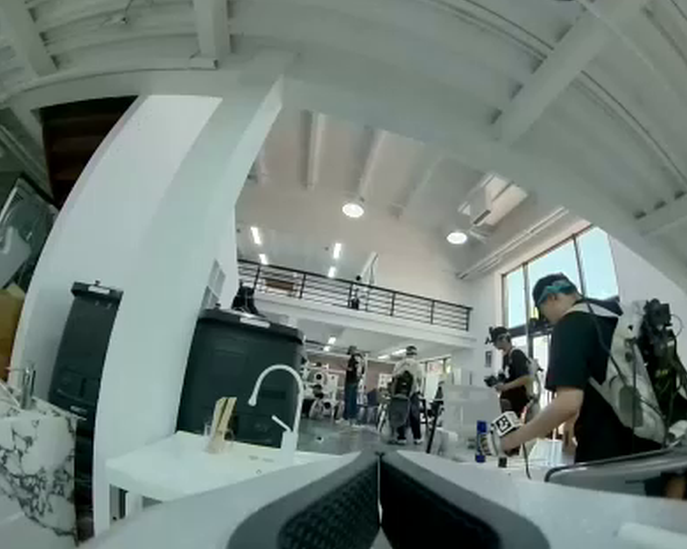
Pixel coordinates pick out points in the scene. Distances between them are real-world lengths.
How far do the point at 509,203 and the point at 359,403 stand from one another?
18.290 ft

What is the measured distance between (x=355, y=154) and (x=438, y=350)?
5458 mm

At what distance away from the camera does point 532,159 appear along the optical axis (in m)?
1.621

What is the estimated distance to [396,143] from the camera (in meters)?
5.392

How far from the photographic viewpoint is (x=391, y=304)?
264.18 inches

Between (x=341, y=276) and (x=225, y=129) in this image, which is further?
(x=341, y=276)

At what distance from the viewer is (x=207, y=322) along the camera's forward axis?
1129 millimetres

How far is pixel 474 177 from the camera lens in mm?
5461

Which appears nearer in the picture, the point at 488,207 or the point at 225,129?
the point at 225,129

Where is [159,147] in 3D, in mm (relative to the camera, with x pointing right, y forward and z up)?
(-1347, 1760, 963)

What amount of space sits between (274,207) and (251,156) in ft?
18.658

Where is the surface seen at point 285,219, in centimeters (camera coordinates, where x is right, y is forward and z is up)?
(-145.7, 676.1, 138.1)

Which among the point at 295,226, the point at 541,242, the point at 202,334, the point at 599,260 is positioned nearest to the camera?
the point at 202,334

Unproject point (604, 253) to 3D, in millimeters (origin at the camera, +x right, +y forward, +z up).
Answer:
(4985, 3795, 639)

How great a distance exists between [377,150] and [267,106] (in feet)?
15.396

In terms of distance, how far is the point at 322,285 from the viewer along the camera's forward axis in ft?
22.153

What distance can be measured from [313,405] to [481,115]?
509.3 centimetres

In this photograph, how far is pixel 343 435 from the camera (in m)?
3.613

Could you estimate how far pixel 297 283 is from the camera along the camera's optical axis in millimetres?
6630

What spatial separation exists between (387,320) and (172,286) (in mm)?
6046

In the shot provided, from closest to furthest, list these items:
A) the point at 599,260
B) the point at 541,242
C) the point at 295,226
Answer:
1. the point at 599,260
2. the point at 541,242
3. the point at 295,226

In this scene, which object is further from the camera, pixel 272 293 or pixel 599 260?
pixel 272 293

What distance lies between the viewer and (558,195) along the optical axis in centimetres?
170.0
